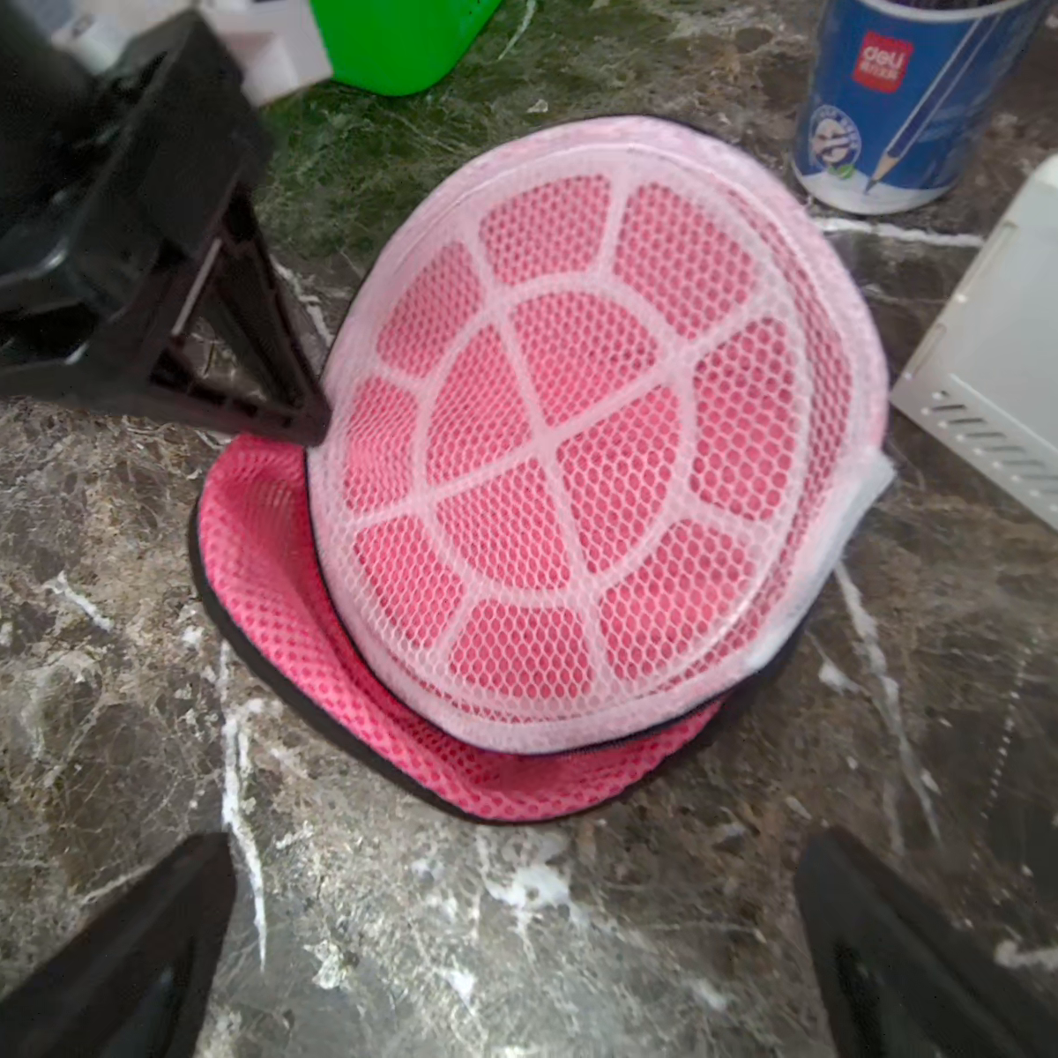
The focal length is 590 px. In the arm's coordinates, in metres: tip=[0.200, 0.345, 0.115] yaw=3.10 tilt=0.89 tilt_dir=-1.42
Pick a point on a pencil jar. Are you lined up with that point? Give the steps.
Pencil jar: pixel (915, 63)
Going straight down, the gripper lands at: (582, 838)
Gap right in the picture ≈ 0.119 m
Gap up in the picture ≈ 0.208 m
Picture right, in the arm's axes = (cos(yaw), sin(yaw)) = (cos(3.10), sin(3.10)) = (-0.999, 0.042)
Picture up, in the arm's axes = (-sin(yaw), cos(yaw)) = (-0.042, -0.999)
Move = gap right × picture right + gap up × picture up = 0.119 × (-0.999, 0.042) + 0.208 × (-0.042, -0.999) = (-0.128, -0.203) m
Goal = tip + move = (0.200, 0.345) + (-0.128, -0.203) = (0.072, 0.142) m
Distance to move = √((-0.128)² + (-0.203)²) = 0.240 m
Lined up (within 0.02 m)? 0.240 ≥ 0.02, so no
